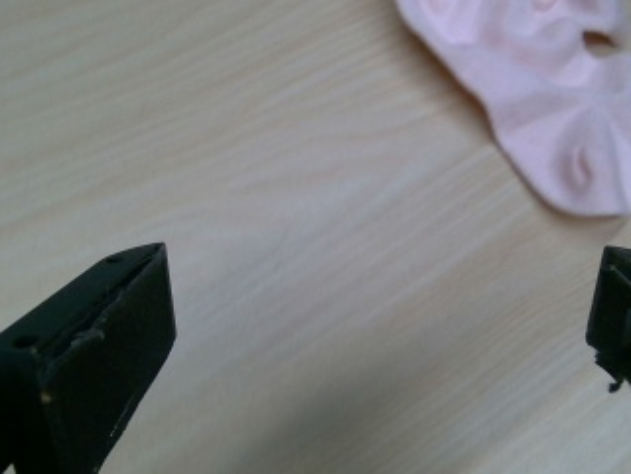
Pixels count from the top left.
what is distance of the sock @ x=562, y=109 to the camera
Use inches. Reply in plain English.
The sock @ x=562, y=109 lies at roughly 7.7 inches from the camera.

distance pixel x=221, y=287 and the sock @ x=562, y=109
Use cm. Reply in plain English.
Measured point to point, pixel x=221, y=287 and the sock @ x=562, y=109 are 17.5 centimetres apart.

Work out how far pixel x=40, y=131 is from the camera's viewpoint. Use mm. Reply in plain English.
Seen from the camera, pixel x=40, y=131 lies at a depth of 198 millimetres.

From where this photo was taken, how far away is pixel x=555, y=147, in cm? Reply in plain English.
The depth of pixel x=555, y=147 is 18.7 centimetres.

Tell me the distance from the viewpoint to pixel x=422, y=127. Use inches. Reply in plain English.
The depth of pixel x=422, y=127 is 7.6 inches.

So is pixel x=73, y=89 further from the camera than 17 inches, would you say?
Nope.

